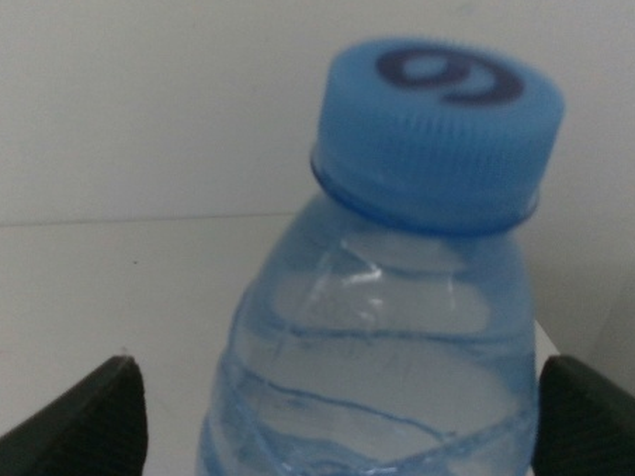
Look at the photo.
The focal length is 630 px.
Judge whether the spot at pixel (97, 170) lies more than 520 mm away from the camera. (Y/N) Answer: N.
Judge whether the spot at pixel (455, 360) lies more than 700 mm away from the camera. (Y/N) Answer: N.
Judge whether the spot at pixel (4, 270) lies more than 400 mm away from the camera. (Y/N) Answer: N.
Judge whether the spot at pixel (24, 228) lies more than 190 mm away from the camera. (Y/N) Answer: Y.
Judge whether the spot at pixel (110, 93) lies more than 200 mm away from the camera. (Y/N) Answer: Y.
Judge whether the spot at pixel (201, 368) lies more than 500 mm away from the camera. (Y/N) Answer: N.
